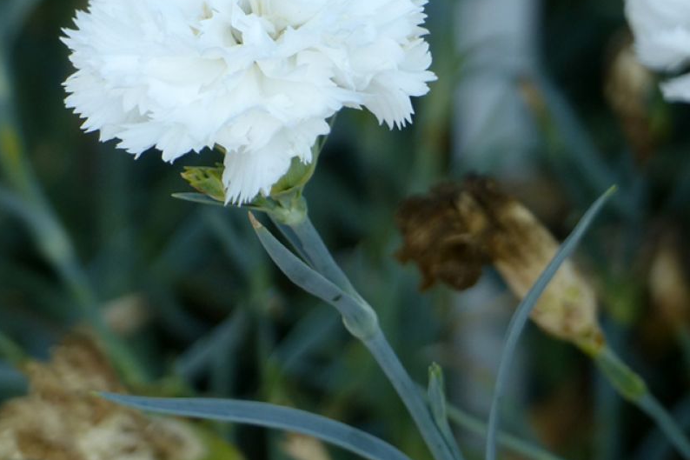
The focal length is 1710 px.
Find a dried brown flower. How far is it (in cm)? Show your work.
Position in the image: (500, 243)
Edges: (410, 197), (603, 336)
Span in the image = √((603 - 410)² + (336 - 197)²) = 238 px
Real span ≈ 2.7 cm
Distance from the camera = focal length × real span / span in the image = 1710 × 2.7 / 238 = 19.4 cm
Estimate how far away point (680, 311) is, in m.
0.245
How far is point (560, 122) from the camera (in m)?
0.251
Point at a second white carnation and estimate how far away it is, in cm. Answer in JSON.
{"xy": [250, 26], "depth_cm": 17.2}
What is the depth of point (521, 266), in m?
0.200
